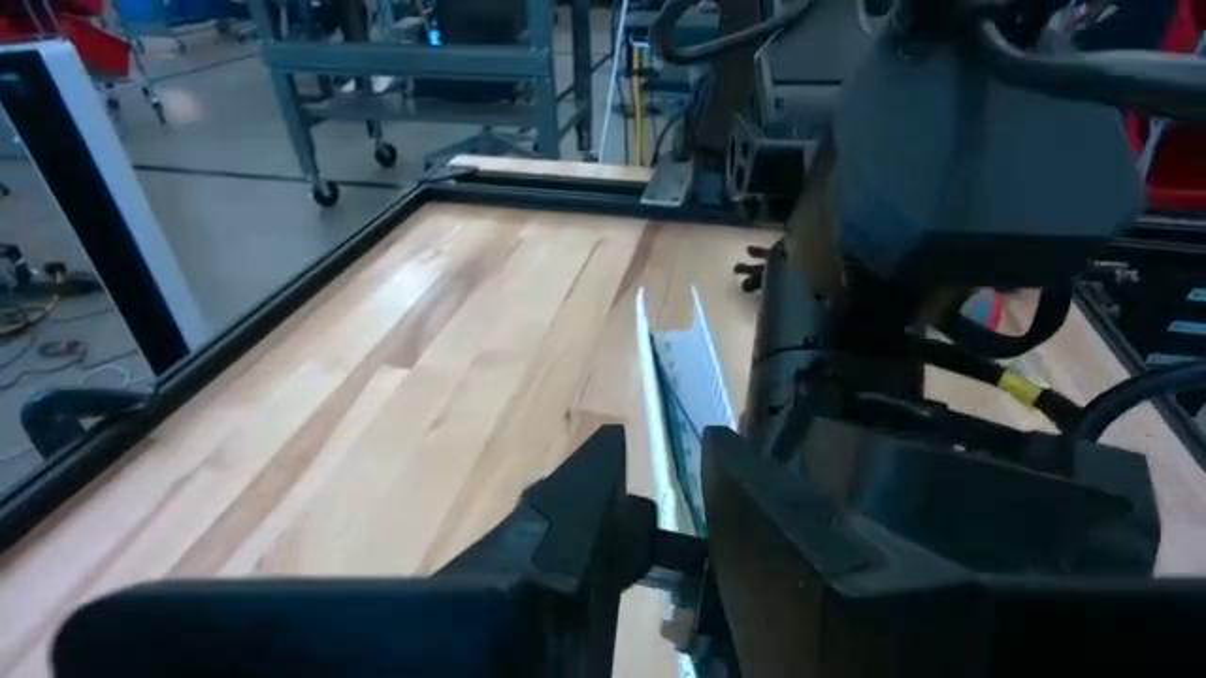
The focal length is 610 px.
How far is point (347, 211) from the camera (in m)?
2.67
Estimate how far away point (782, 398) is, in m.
0.20
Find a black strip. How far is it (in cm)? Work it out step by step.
Position in the image: (31, 100)
Edges: (67, 221), (112, 197)
Size in pixels = √((112 − 67)² + (221 − 197)²) = 51 px
Actual size ≈ 11.2 cm
Depth = focal length × actual size / size in pixels = 610 × 11.2 / 51 = 134.0 cm
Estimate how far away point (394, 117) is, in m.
2.62
